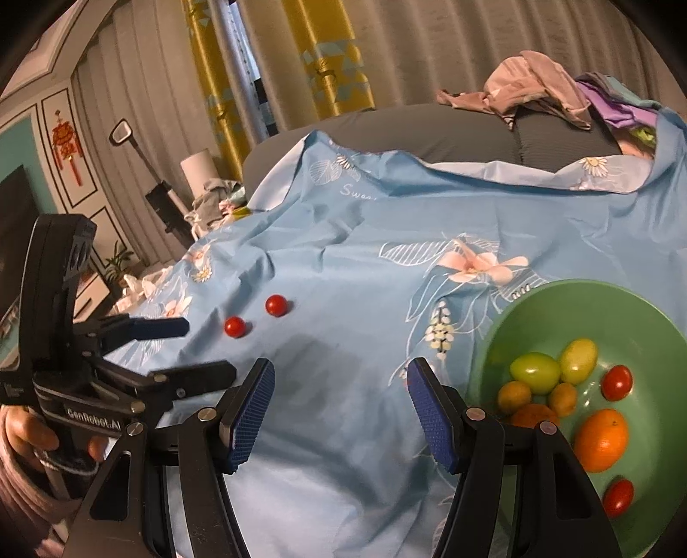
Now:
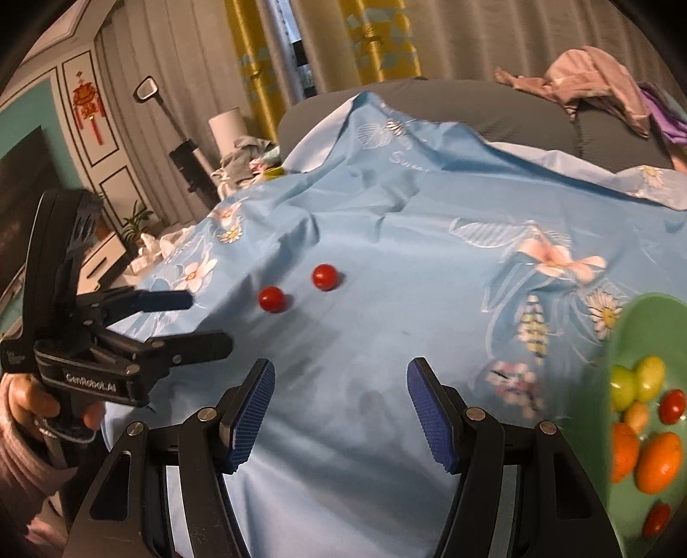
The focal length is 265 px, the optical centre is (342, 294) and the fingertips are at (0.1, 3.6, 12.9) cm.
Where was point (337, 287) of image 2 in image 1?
[287, 312]
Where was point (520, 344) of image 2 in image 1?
[425, 343]
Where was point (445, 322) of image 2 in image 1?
[373, 334]
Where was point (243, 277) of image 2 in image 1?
[211, 311]
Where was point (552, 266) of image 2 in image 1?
[471, 273]
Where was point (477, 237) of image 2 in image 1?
[404, 257]
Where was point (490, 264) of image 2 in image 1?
[415, 279]
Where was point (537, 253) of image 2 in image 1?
[457, 263]
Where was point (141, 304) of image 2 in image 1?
[136, 333]
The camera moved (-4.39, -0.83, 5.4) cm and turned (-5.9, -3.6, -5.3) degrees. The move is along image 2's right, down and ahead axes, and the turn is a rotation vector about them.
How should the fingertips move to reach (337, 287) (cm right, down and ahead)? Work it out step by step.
Same point in image 1: (287, 312)
Lens distortion: small
With the camera's turn undone = (287, 312) rotated by (5.9, 3.6, 5.3) degrees = (304, 280)
Disparity in x = 304 - 337 = -33 px
Pixels from centre = 304 - 342 = -38 px
Depth = (focal length · move right - pixels from centre · move ahead) / disparity = (265 · (-4.39) - (-38) · 5.4) / (-33) = (-1163.35 - (-205.2)) / (-33) = -958.15 / (-33) = 29.0 cm
Right of the camera = (x - centre x) · depth / focal length = (337 - 342) · 29.0 / 265 = -0.5 cm
Down from the camera = (y - centre y) · depth / focal length = (287 - 294) · 29.0 / 265 = -0.8 cm
Offset = (right, down, depth) - fingertips = (-0.5, -0.8, 29.0) - (0.1, 3.6, 12.9) = (-0.6, -4.4, 16.1) cm
Between the fingers? no
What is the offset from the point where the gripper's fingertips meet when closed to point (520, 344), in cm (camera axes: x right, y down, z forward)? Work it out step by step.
Same point in image 1: (425, 343)
Lens distortion: too large to triangulate
Estimated depth ≈ 14.8 cm
Right of the camera ≈ 12.0 cm
Down from the camera ≈ 3.4 cm
Offset = (right, down, depth) - fingertips = (12.0, 3.4, 14.8) - (0.1, 3.6, 12.9) = (11.9, -0.2, 1.9) cm
Between the fingers? no
